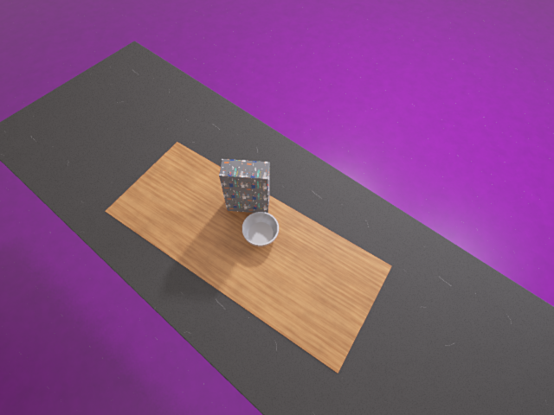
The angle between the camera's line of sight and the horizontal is 61°.
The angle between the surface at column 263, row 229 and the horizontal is 0°.
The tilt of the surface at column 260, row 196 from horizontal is 90°.
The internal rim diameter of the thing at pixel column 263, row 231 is 8.3 cm.
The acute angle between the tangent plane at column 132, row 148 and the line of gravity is 90°.
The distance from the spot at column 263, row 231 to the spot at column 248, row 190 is 12.4 cm.
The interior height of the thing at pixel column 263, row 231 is 3.1 cm.
